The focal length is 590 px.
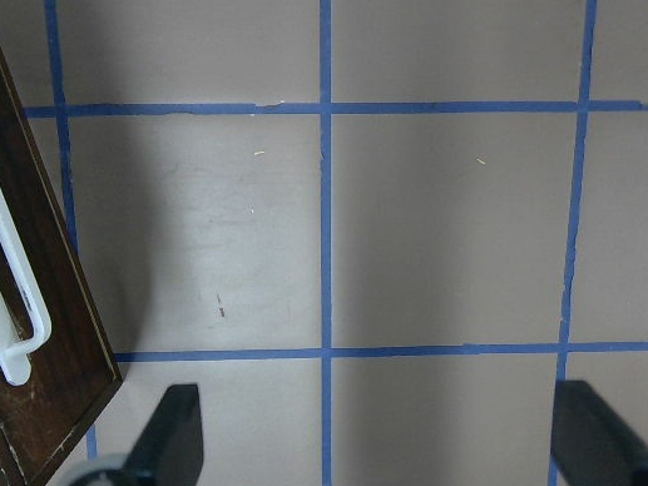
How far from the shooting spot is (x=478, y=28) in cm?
51.7

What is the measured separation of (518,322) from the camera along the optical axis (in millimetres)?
572

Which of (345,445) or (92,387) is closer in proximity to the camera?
(92,387)

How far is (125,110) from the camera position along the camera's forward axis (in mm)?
525

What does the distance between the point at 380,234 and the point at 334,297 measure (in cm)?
7.5

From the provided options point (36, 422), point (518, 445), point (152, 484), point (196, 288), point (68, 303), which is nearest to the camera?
point (152, 484)

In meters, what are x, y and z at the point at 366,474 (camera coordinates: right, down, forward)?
(0.044, 0.239, 0.600)

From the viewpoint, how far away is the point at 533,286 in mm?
565

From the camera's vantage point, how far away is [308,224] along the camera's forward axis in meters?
0.549

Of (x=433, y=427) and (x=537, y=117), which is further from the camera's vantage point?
(x=433, y=427)

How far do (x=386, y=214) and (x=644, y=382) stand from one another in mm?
319

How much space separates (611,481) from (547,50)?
488 mm

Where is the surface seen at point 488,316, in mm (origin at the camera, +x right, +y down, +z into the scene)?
(161, 72, 570)

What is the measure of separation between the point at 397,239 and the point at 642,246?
23.8 cm

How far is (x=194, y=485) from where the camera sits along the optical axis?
0.130 m

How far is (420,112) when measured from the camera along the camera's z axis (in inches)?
20.88

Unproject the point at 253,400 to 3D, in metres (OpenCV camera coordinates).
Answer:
(-0.070, 0.156, 0.581)

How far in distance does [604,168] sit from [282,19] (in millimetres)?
325

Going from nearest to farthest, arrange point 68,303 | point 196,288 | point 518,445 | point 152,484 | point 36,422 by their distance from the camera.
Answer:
1. point 152,484
2. point 36,422
3. point 68,303
4. point 196,288
5. point 518,445

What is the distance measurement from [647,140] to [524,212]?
130mm

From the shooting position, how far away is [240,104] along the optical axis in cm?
52.6

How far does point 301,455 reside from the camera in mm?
594

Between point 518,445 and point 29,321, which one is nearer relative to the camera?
point 29,321
